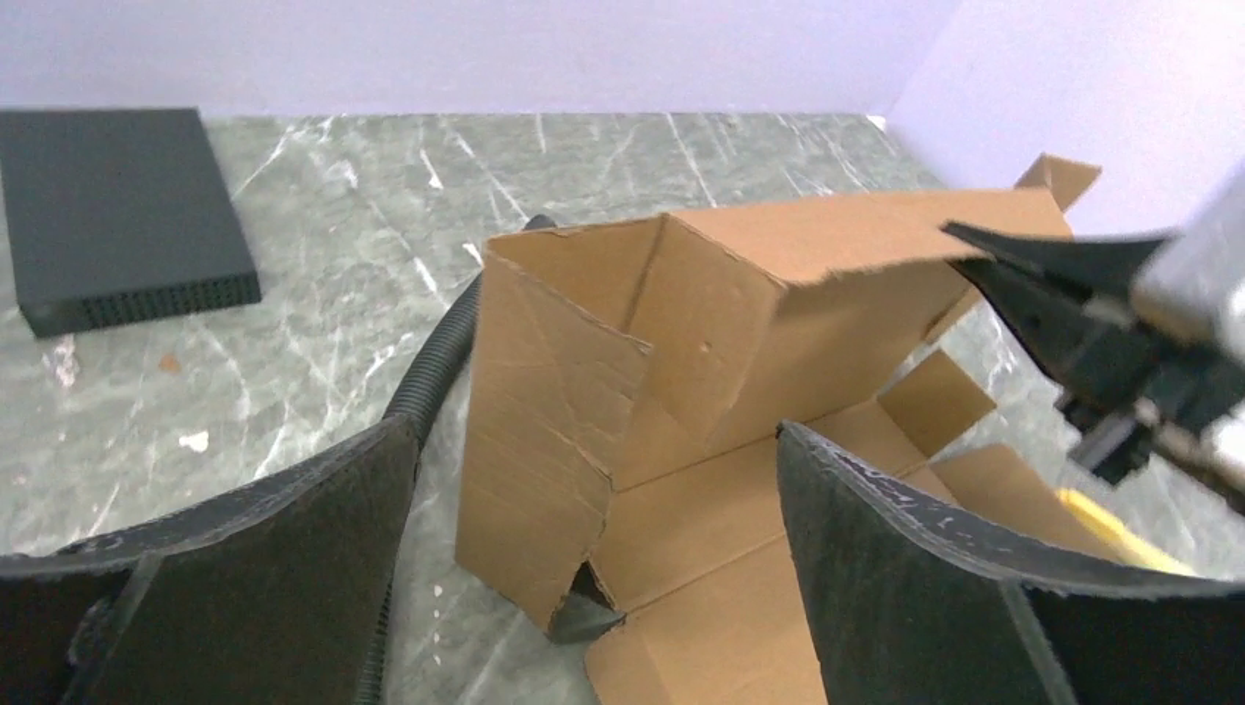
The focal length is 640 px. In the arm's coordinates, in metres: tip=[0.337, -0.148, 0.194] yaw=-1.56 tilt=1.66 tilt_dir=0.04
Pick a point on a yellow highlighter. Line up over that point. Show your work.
Yellow highlighter: pixel (1104, 525)
Going straight down, the gripper lands at: (490, 674)
Offset right in the picture ≈ 0.392 m
Offset up in the picture ≈ 0.126 m
Picture right, in the arm's axes = (cos(yaw), sin(yaw)) = (cos(-1.56), sin(-1.56)) = (0.011, -1.000)
Picture up, in the arm's axes = (-sin(yaw), cos(yaw)) = (1.000, 0.011)
Move = offset right × picture right + offset up × picture up = 0.392 × (0.011, -1.000) + 0.126 × (1.000, 0.011) = (0.130, -0.391) m
Goal = tip + move = (0.337, -0.148) + (0.130, -0.391) = (0.467, -0.539) m
Distance to move = √(0.130² + (-0.391)²) = 0.412 m
Already lined up (within 0.02 m)? 0.412 ≥ 0.02, so no
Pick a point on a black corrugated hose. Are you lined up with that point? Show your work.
Black corrugated hose: pixel (438, 363)
Going straight down, the gripper lands at: (490, 674)
Offset right in the picture ≈ -0.054 m
Offset up in the picture ≈ 0.145 m
Picture right, in the arm's axes = (cos(yaw), sin(yaw)) = (cos(-1.56), sin(-1.56)) = (0.011, -1.000)
Picture up, in the arm's axes = (-sin(yaw), cos(yaw)) = (1.000, 0.011)
Move = offset right × picture right + offset up × picture up = -0.054 × (0.011, -1.000) + 0.145 × (1.000, 0.011) = (0.144, 0.056) m
Goal = tip + move = (0.337, -0.148) + (0.144, 0.056) = (0.481, -0.092) m
Distance to move = √(0.144² + 0.056²) = 0.155 m
Lined up (within 0.02 m)? 0.155 ≥ 0.02, so no
